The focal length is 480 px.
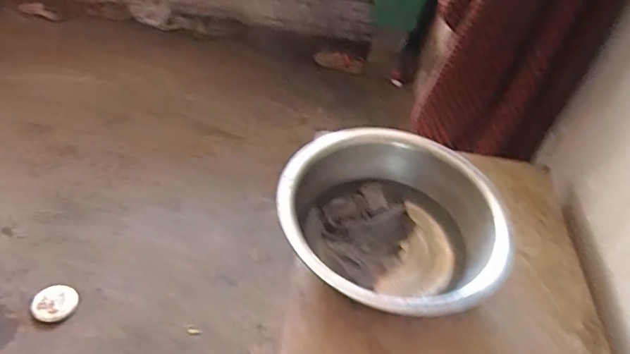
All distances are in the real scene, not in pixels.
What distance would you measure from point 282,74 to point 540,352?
6.288 feet

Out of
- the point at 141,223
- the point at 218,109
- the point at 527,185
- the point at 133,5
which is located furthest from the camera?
the point at 133,5

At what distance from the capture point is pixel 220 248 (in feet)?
5.252

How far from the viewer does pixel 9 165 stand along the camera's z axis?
169.3cm

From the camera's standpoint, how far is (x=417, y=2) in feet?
6.844

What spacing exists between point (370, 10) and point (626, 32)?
159.4 cm

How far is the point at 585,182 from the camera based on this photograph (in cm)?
75.0

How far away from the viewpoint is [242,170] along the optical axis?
1.856 m

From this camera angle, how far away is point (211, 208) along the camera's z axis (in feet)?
5.588

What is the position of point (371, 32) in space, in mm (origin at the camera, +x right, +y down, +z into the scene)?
(268, -680, 2244)

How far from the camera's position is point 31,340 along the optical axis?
1273 millimetres

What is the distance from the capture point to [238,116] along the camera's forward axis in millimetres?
2092

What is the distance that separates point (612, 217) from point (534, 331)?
0.215 m

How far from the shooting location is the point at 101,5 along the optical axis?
2.494 metres

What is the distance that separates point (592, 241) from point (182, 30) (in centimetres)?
220.8

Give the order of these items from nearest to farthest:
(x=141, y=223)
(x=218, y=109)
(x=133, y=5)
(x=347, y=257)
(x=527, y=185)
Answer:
(x=347, y=257), (x=527, y=185), (x=141, y=223), (x=218, y=109), (x=133, y=5)

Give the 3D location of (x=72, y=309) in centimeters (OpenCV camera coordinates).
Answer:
(-68.9, 37.7, 135.0)

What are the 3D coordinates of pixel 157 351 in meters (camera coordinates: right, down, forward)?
(-0.433, 0.480, 1.309)

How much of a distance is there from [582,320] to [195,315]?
3.566 feet

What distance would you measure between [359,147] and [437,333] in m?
0.260

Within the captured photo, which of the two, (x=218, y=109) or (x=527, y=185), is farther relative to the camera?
(x=218, y=109)

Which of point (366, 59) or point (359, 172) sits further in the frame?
point (366, 59)

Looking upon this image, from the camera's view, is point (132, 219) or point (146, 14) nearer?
point (132, 219)
